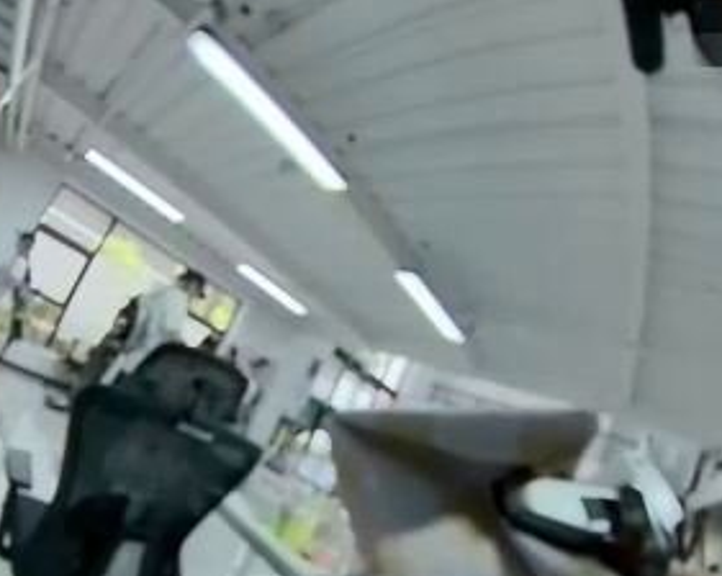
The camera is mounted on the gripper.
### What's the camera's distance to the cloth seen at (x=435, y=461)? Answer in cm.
Approx. 18.4 centimeters

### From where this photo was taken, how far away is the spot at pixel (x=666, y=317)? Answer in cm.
Approx. 247.1 centimeters

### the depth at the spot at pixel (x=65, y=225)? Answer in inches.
Approx. 158.7 inches

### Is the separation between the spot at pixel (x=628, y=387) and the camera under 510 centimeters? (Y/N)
Y

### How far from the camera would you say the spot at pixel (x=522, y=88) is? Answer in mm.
Approx. 1742 millimeters

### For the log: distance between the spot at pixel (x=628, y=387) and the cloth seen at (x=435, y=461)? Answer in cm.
Approx. 421.4 centimeters

